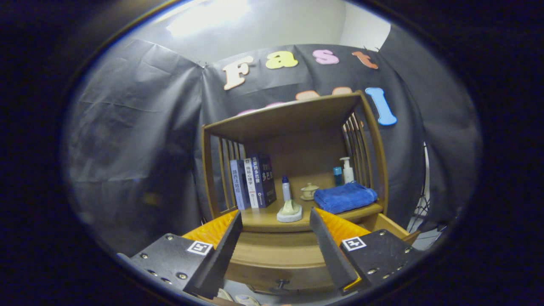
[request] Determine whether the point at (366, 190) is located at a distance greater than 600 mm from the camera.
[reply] no
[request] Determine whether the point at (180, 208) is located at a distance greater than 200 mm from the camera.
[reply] yes
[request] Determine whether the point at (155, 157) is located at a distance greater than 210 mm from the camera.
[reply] yes
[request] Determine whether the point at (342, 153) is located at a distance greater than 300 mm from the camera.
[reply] yes
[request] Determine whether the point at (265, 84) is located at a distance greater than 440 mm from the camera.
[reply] yes
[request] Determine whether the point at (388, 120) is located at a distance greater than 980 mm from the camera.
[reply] no
